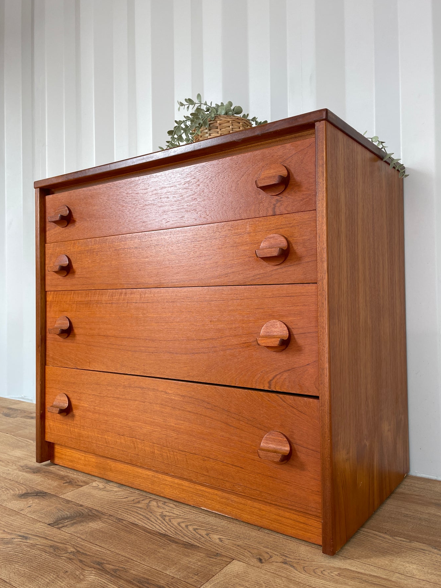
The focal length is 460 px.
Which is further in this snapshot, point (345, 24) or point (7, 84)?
point (7, 84)

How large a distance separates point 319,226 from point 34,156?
5.88 ft

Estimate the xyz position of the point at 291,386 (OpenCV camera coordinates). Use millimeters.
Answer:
(137, 178, 874)

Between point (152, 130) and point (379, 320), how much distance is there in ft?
3.88

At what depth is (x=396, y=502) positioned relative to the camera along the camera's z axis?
1043 mm

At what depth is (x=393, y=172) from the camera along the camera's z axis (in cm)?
115

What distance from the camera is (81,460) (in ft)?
4.12

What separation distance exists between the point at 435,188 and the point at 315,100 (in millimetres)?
450

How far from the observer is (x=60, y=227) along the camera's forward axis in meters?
1.31

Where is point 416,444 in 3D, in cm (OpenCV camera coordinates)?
(52, 40, 121)

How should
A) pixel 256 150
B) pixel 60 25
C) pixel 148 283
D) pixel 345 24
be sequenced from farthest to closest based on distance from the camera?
pixel 60 25 > pixel 345 24 > pixel 148 283 > pixel 256 150

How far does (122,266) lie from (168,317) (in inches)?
8.0

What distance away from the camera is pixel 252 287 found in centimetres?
93

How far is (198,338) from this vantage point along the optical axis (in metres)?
1.01

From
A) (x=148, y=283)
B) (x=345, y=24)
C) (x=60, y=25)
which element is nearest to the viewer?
(x=148, y=283)

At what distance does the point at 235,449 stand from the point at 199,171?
1.99 feet

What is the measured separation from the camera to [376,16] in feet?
4.13

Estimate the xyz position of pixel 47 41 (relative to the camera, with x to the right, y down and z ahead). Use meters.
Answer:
(-0.81, -1.18, 2.11)

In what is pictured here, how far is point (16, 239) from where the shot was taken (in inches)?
86.4

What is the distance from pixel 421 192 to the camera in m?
1.20

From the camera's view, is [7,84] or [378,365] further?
[7,84]

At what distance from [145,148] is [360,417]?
132 cm
